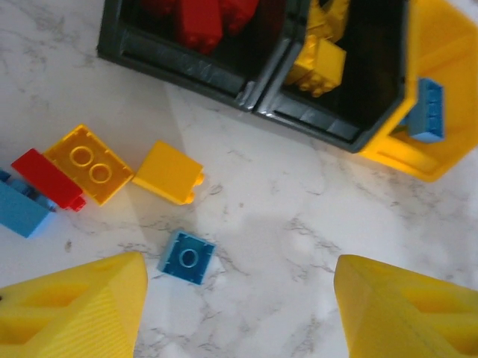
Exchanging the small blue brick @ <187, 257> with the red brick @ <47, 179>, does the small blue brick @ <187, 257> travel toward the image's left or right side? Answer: left
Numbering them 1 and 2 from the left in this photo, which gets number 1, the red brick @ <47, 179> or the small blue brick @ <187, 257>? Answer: the red brick
